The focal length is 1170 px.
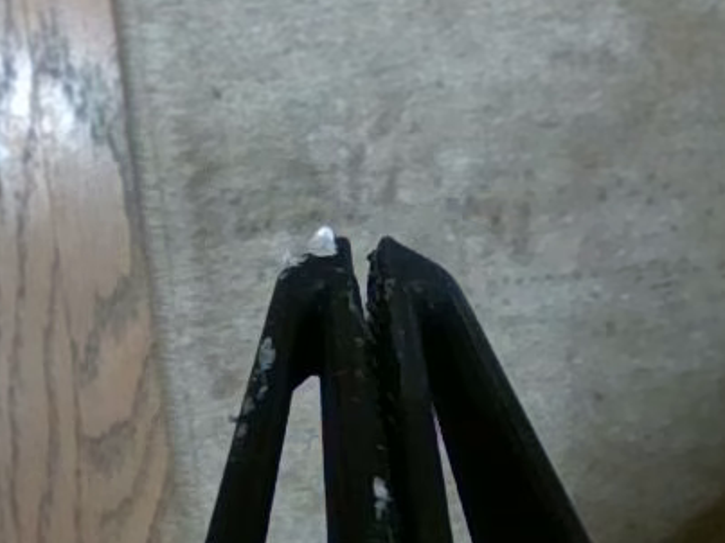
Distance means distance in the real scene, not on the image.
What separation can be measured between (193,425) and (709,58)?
25.2 cm

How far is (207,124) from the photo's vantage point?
469mm

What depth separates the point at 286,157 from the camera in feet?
1.554

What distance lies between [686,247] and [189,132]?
205 millimetres

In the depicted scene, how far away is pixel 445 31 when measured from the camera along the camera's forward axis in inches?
18.52

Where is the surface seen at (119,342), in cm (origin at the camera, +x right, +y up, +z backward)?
(-10.1, -3.0, -48.6)

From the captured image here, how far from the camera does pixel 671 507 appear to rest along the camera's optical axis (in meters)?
0.515

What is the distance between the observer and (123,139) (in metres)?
0.472

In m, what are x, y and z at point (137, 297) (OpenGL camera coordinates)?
(-0.093, -0.011, -0.484)

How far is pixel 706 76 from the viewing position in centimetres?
48.1

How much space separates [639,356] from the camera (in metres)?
0.501

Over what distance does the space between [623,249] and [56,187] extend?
22.9cm

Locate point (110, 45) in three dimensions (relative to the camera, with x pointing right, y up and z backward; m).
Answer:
(-0.099, 0.088, -0.465)

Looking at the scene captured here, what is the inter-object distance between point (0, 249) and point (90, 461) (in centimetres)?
9.7

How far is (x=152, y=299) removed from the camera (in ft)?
1.580

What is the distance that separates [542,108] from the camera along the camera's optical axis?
18.85 inches

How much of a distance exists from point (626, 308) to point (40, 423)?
0.247m
